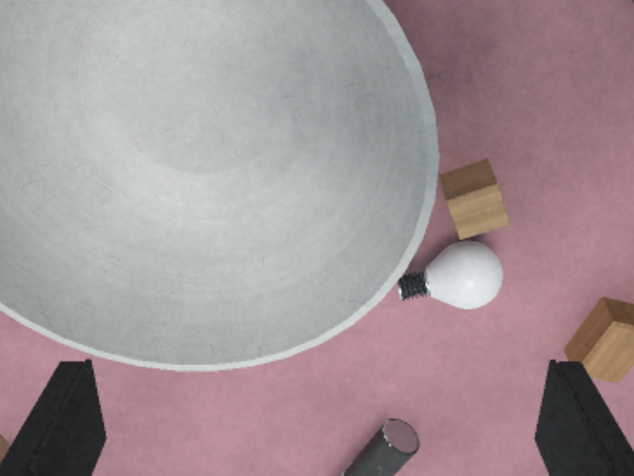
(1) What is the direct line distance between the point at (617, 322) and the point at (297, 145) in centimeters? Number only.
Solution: 15.2
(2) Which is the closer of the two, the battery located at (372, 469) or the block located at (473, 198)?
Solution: block
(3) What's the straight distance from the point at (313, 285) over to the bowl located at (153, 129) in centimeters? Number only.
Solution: 8.1
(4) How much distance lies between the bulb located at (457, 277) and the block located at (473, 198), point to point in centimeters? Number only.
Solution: 3.3
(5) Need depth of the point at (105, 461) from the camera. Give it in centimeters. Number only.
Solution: 36.5
